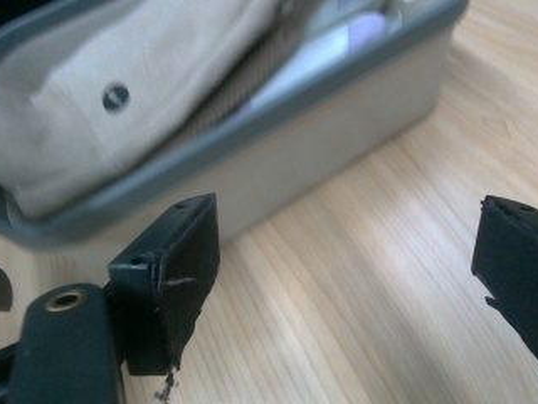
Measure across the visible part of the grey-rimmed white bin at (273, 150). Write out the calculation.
True size ≈ 23.5 cm
Edges: (6, 236), (441, 70)
Size in pixels = √((441 − 6)² + (236 − 70)²) = 466 px
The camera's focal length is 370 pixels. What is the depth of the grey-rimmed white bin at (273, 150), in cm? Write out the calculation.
Depth = focal length × true size ÷ size in pixels = 370 × 23.5 ÷ 466 = 18.7 cm
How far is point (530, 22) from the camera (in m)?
0.288
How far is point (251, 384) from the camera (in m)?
0.185
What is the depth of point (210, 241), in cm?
9.2
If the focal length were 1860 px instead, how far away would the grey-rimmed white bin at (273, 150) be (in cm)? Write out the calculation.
Depth = focal length × true size ÷ size in pixels = 1860 × 23.5 ÷ 466 = 93.8 cm
